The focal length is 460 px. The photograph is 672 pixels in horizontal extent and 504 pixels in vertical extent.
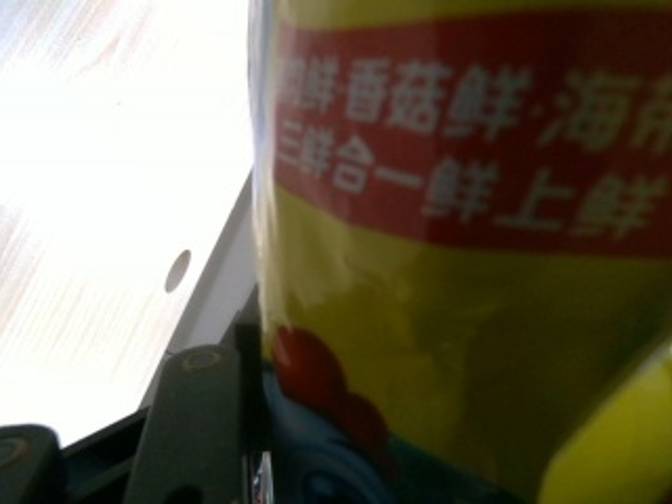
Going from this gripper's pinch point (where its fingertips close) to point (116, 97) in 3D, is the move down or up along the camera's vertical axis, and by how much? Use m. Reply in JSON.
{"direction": "up", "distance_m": 0.095}

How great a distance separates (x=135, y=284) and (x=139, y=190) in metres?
0.097

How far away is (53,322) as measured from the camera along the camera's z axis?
30.2 centimetres

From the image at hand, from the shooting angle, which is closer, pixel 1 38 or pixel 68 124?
pixel 1 38

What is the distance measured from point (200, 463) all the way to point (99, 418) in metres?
0.455

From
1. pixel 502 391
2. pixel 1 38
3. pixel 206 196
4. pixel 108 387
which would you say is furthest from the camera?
pixel 206 196

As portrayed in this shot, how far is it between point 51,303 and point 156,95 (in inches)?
5.81

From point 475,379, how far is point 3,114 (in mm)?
227

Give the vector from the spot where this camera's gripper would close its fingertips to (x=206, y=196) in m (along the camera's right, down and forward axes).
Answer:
(-0.148, -0.064, 0.367)

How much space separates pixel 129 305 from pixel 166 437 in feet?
1.231

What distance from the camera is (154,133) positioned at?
326 millimetres

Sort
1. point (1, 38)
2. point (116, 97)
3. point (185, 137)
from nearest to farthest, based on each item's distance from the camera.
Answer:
point (1, 38), point (116, 97), point (185, 137)

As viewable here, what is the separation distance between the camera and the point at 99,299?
1.138 feet

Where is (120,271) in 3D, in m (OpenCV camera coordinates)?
(-0.166, 0.015, 0.364)

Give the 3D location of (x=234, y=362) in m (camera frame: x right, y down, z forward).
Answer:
(-0.017, 0.019, 0.079)

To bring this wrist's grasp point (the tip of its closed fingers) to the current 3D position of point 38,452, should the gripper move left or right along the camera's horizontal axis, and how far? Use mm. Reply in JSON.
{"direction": "left", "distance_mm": 53}

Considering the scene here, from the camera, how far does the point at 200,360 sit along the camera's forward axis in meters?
0.080

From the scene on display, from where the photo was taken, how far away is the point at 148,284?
0.425 m

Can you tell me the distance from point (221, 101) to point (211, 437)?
39.5 cm

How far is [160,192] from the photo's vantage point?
1.223 ft

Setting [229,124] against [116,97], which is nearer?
[116,97]

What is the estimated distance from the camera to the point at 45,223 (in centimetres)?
25.4

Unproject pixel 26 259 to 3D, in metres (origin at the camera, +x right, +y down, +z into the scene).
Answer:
(-0.164, 0.004, 0.252)

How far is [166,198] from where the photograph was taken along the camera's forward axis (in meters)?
0.389

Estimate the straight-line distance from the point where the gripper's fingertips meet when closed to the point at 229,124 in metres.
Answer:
0.388

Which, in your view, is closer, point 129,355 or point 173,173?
point 173,173

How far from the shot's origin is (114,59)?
25.3 centimetres
